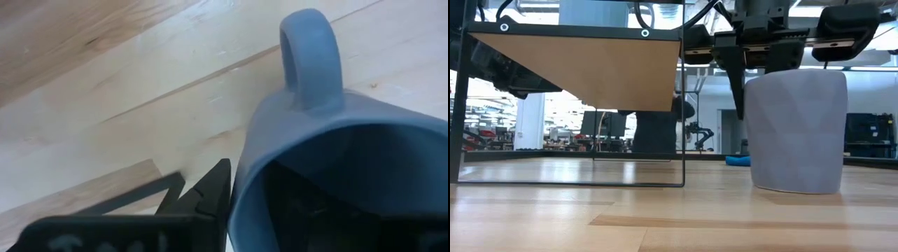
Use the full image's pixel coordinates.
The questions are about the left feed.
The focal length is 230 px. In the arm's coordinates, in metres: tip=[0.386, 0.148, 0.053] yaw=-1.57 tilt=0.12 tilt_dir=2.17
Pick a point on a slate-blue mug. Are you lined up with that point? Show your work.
Slate-blue mug: at (329, 168)
Spot straight below the gripper: (248, 118)
Error right in the image ≈ 0.054 m
Error up in the image ≈ -0.023 m
Image right, in the arm's axes = (cos(yaw), sin(yaw)) = (cos(-1.57), sin(-1.57)) = (0.001, -1.000)
Image up, in the arm's axes = (-sin(yaw), cos(yaw)) = (1.000, 0.001)
Move = error right · image right + error up · image up = 0.054 · (0.001, -1.000) + (-0.023) · (1.000, 0.001) = (-0.023, -0.054) m
Target = tip + move = (0.386, 0.148) + (-0.023, -0.054) = (0.363, 0.094) m
Distance to move = √((-0.023)² + (-0.054)²) = 0.059 m
Lined up (within 0.02 m)? 0.059 ≥ 0.02, so no
